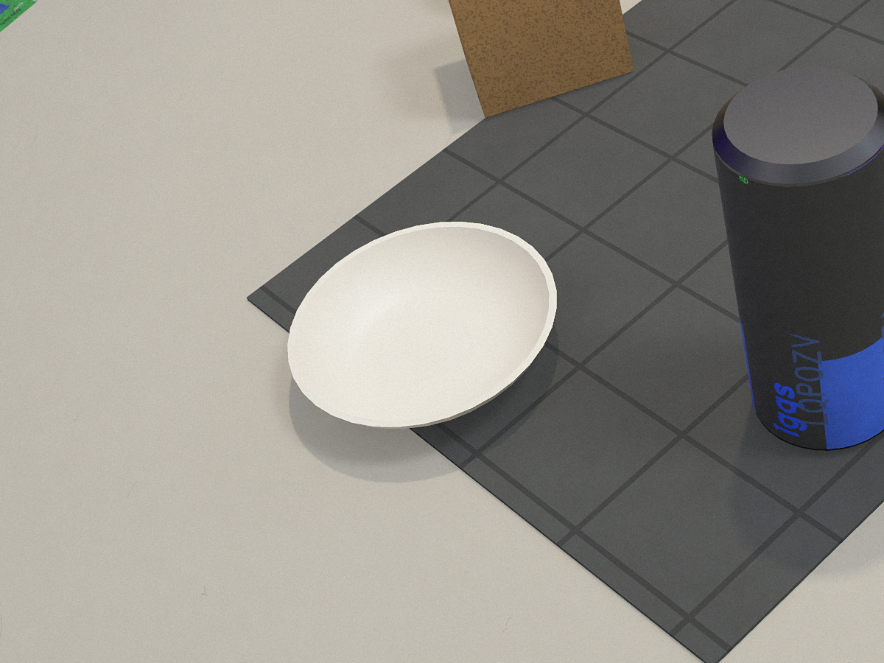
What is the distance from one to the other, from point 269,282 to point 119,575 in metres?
0.15

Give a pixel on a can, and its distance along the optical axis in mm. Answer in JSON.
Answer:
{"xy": [808, 250], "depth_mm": 443}

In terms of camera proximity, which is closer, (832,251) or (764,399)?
(832,251)

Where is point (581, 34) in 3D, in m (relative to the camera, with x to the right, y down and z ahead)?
(0.064, -0.136, 0.671)

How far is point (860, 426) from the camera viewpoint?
0.50m

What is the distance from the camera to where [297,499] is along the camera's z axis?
22.25 inches

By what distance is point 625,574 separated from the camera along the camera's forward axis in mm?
503

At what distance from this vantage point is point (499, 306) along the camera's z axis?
0.60 meters

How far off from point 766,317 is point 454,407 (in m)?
0.14

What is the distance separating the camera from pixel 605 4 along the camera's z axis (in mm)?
662

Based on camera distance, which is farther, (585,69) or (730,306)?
(585,69)

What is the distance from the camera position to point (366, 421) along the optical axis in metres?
0.55

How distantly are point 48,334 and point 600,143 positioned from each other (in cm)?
26.6

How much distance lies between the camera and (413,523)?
543 mm

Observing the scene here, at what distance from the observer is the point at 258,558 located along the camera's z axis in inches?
21.66

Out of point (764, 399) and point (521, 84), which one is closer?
point (764, 399)

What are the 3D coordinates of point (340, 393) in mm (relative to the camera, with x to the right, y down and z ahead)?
(-40, 25, 582)

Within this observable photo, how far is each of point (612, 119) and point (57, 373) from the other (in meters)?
0.28
